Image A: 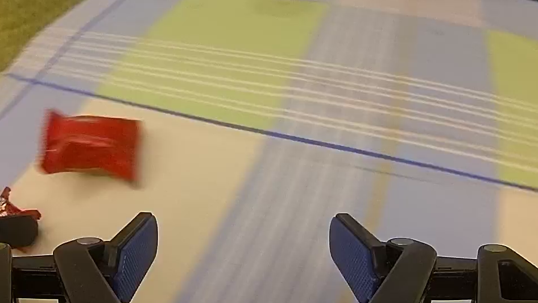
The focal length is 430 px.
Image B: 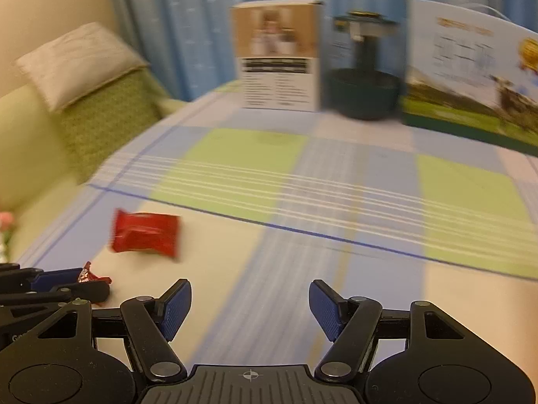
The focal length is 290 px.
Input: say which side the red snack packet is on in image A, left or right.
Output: left
